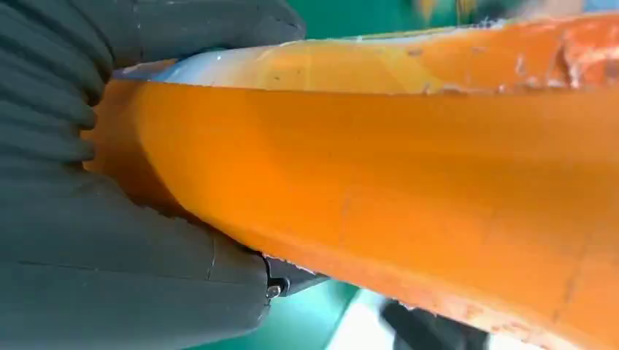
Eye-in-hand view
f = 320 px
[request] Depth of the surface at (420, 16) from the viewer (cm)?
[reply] 52 cm
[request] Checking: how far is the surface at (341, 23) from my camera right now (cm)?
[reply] 39 cm
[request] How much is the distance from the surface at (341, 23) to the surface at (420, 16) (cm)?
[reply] 21 cm
